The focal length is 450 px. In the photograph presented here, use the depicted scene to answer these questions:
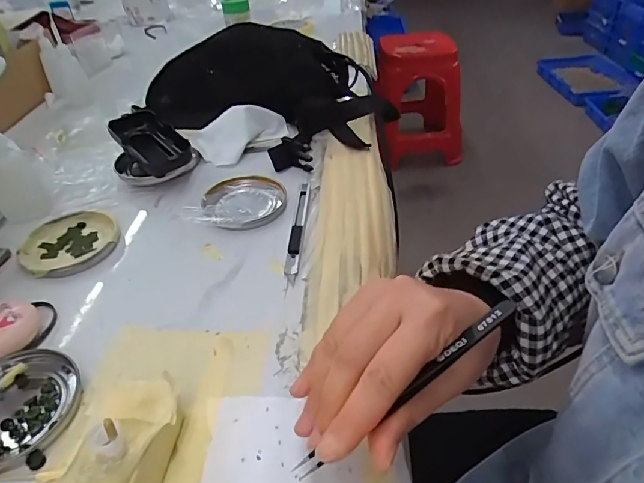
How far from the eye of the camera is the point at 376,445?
207 mm

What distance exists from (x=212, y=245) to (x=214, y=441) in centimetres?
17.3

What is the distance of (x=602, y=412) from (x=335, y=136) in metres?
0.390

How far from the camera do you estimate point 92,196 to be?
0.455 m

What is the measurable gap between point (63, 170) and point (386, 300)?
44.6cm

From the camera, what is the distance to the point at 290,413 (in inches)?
10.43

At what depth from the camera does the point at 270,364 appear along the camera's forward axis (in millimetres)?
294

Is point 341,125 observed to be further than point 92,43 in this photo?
No

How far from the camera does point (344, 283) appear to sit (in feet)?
1.113

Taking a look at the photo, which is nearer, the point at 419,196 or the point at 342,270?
the point at 342,270

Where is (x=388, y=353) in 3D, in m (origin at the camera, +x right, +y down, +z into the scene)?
(0.031, 0.053, 0.212)

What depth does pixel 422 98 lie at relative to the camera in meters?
2.260

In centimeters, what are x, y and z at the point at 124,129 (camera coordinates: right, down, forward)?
(-22.0, -12.5, 49.9)

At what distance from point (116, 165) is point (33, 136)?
163 millimetres

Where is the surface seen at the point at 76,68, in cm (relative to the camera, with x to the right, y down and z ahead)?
(-36.8, -25.9, 67.4)

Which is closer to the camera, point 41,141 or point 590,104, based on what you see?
point 41,141

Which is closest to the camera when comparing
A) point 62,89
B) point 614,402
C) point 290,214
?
point 614,402

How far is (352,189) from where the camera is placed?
1.444ft

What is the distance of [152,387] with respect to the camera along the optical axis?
24.6cm

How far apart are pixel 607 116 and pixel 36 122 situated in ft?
7.927

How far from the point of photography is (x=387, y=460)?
0.671 feet

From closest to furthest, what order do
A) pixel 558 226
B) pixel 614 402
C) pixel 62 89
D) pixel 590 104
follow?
pixel 614 402, pixel 558 226, pixel 62 89, pixel 590 104

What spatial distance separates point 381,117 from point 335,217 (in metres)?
0.192
